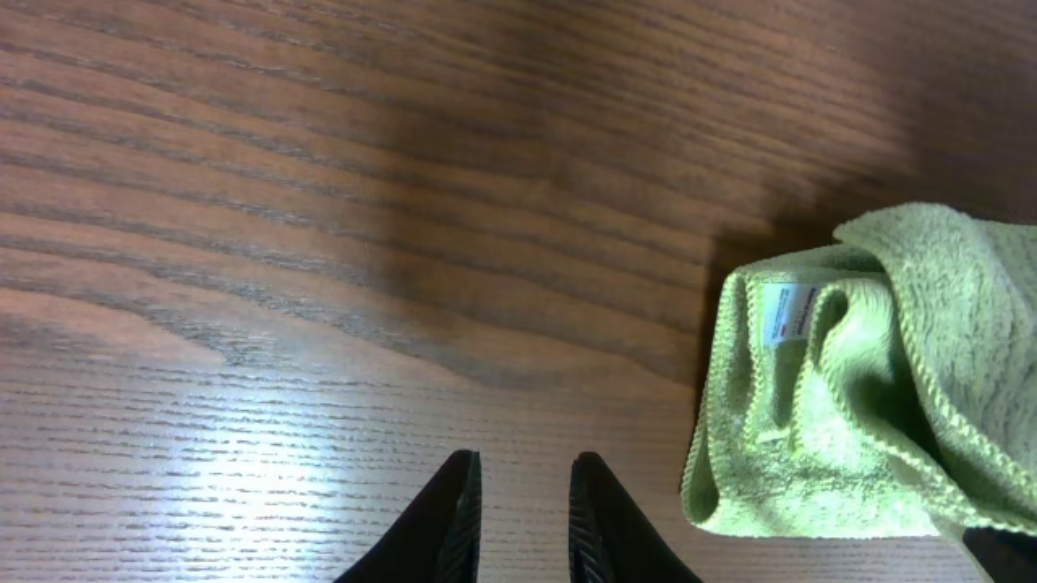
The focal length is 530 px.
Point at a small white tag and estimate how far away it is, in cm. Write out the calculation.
Position in the image: (789, 298)
Endpoints: (791, 284), (791, 339)
Apparent span = 339 - 284 = 55 px
Physical span ≈ 1.8 cm
Depth = focal length × physical span / apparent span = 530 × 1.8 / 55 = 17.3 cm
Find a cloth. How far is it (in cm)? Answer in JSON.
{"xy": [840, 472], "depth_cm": 16.9}
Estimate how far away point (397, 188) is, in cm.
16.2
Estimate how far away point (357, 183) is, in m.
0.159
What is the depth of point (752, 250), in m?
0.195
